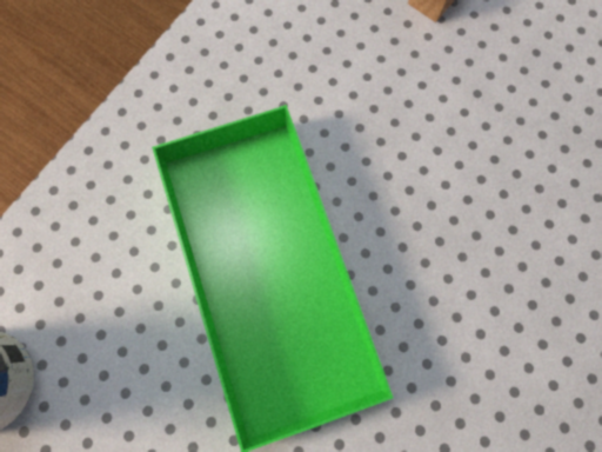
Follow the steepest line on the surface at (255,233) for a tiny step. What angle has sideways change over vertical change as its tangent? roughly 90°
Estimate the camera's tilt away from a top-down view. roughly 12°
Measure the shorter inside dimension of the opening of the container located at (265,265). roughly 3.7 inches
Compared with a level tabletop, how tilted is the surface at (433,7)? roughly 90°
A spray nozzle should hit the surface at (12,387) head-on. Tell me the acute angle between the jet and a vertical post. roughly 90°
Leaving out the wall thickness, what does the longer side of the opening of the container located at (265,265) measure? roughly 7.9 inches
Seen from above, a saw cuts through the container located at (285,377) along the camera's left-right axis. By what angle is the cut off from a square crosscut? roughly 21°
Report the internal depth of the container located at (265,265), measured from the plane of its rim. roughly 1.2 inches
